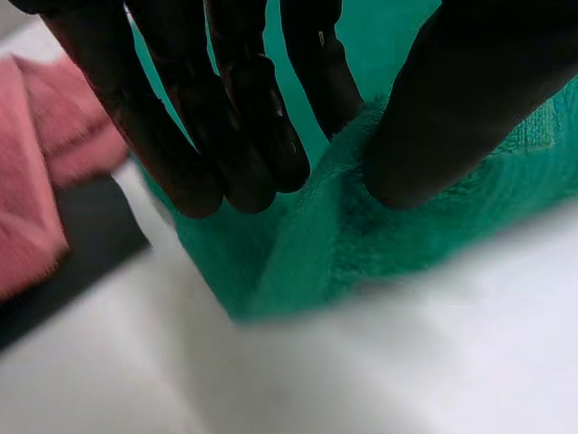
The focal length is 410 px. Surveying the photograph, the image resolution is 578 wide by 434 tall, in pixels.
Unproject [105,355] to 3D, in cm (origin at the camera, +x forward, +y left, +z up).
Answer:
(18.7, 8.4, -6.3)

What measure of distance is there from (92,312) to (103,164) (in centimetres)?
10.9

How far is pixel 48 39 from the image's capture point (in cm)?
49.7

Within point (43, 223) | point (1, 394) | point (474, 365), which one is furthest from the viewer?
point (43, 223)

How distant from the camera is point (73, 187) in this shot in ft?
0.823

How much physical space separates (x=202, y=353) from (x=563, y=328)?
0.142 m

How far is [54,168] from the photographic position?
0.812 feet

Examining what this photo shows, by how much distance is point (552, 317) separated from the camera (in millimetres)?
149

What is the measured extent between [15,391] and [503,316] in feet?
0.688

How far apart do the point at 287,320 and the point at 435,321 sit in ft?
0.195

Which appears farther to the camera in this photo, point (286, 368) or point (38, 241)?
point (38, 241)

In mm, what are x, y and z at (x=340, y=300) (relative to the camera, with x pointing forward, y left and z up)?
(170, -21, -35)

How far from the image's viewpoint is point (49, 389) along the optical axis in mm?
182

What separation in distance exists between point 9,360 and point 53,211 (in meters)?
0.079

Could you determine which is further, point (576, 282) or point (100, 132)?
point (100, 132)

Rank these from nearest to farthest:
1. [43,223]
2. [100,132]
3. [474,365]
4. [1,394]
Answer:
1. [474,365]
2. [1,394]
3. [43,223]
4. [100,132]

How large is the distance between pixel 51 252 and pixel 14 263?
1.7 centimetres

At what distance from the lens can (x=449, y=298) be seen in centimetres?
16.0

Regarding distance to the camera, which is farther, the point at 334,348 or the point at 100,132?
the point at 100,132

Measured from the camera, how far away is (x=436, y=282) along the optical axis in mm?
165

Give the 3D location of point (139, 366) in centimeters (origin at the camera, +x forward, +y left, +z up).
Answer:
(18.1, 6.6, -6.6)

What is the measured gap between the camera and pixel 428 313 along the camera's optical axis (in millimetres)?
159

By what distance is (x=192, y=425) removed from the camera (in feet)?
0.530
